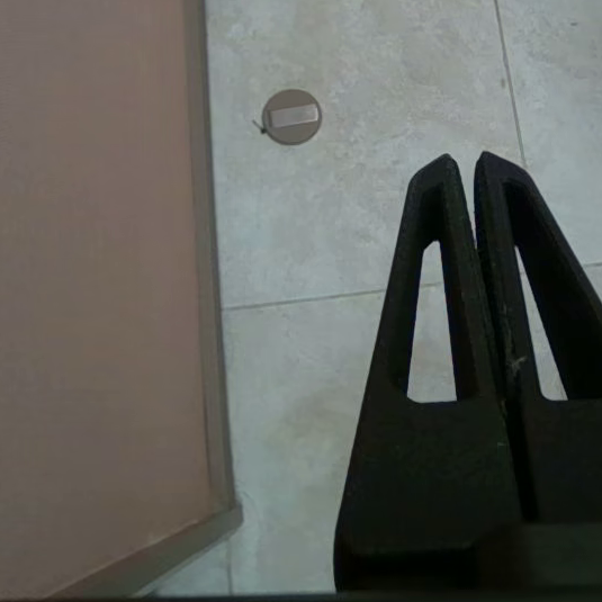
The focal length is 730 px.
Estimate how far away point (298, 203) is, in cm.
71.1
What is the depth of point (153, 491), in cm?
48.8
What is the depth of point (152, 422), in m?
0.50
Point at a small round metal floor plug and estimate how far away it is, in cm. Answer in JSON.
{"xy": [289, 125], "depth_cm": 73.2}
